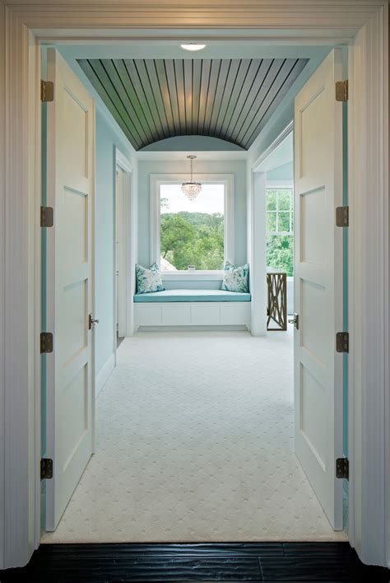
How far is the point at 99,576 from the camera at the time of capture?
174 cm

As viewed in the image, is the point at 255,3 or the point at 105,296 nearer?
the point at 255,3

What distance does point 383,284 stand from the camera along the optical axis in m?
1.79

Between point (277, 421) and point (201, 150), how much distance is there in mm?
4794

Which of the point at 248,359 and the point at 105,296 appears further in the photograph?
the point at 248,359

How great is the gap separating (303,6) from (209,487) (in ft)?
7.55

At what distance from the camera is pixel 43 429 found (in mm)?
2027

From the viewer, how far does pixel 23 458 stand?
1.80 meters

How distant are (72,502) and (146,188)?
599cm

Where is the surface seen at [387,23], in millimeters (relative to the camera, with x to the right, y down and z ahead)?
(758, -1057, 1765)

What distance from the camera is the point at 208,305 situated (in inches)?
273

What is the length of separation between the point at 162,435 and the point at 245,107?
3.64m

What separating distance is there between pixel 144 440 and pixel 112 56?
8.31ft

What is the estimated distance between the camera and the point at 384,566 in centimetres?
178

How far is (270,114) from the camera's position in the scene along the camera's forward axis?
473 cm

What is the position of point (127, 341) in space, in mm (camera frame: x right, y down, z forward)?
(-955, 700, 6289)

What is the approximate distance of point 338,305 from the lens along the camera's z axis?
197cm

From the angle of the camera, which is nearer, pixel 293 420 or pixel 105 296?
pixel 293 420

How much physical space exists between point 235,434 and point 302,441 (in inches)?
24.6

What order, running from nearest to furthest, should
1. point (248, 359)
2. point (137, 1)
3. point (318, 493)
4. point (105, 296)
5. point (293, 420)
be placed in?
1. point (137, 1)
2. point (318, 493)
3. point (293, 420)
4. point (105, 296)
5. point (248, 359)

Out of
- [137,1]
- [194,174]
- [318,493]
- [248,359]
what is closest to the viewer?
[137,1]

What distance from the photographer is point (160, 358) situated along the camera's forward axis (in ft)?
17.3

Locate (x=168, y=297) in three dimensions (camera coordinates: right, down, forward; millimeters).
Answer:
(-412, 95, 6887)
